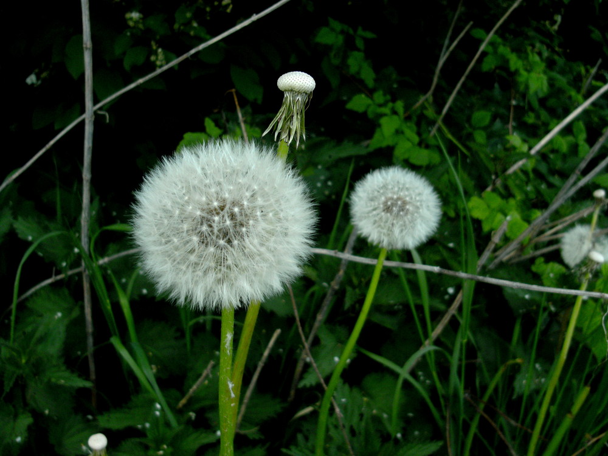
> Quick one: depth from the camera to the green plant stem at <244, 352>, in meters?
Around 0.191 meters.
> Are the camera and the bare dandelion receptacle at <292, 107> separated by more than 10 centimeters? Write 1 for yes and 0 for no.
1
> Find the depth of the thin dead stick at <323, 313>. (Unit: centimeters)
About 28.0 centimeters from the camera.
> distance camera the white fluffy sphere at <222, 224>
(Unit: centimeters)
The depth is 19.1 centimeters.
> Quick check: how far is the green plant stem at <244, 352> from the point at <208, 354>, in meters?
Best guess: 0.082 meters.
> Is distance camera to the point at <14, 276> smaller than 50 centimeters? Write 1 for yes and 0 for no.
1
